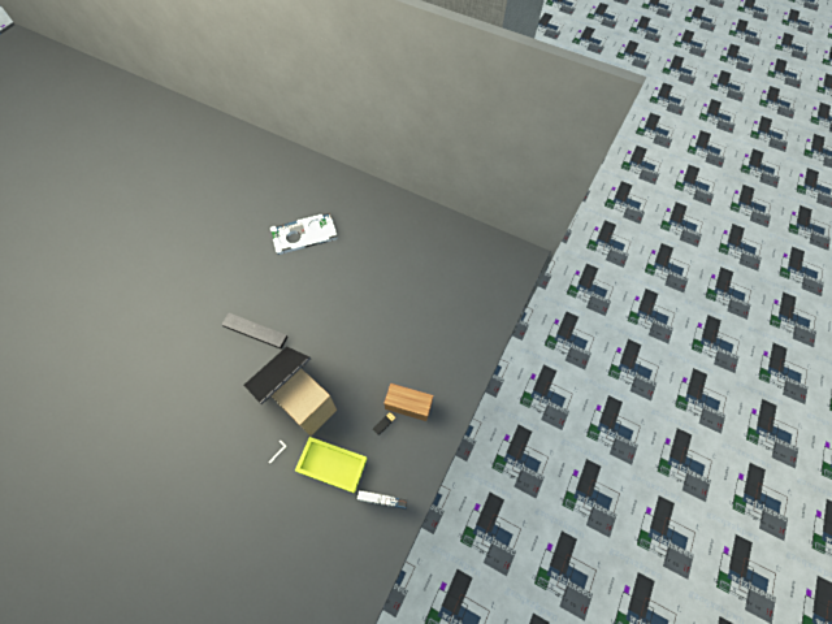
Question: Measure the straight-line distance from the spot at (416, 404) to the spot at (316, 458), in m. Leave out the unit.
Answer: 0.212

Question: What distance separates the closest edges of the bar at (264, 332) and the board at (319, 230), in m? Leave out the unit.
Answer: 0.174

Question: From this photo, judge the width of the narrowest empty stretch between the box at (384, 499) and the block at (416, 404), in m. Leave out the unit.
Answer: 0.150

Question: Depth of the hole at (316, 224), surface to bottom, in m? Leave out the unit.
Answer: 0.009

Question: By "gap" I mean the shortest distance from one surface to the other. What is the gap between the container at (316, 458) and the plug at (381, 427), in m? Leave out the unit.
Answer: 0.048

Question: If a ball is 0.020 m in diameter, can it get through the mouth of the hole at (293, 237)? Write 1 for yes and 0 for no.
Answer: 1

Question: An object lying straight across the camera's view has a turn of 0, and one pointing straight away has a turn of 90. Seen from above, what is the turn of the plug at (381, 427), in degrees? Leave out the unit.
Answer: 46

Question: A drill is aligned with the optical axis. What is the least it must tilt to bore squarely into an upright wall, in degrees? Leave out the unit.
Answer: 64

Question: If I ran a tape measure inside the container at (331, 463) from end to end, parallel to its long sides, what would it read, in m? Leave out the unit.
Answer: 0.102

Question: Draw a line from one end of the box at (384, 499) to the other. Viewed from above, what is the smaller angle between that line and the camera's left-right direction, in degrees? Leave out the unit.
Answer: 10

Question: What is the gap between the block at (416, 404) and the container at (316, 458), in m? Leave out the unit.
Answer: 0.100

